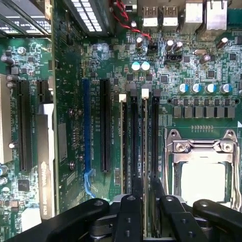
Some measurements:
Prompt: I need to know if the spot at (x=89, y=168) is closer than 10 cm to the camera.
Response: Nope

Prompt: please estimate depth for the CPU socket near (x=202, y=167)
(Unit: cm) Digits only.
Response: 18.9

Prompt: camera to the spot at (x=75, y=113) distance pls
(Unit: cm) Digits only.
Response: 16.7

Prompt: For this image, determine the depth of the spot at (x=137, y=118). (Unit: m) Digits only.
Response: 0.194

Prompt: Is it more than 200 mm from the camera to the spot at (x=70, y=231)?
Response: Nope

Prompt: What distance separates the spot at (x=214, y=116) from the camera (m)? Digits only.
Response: 0.186

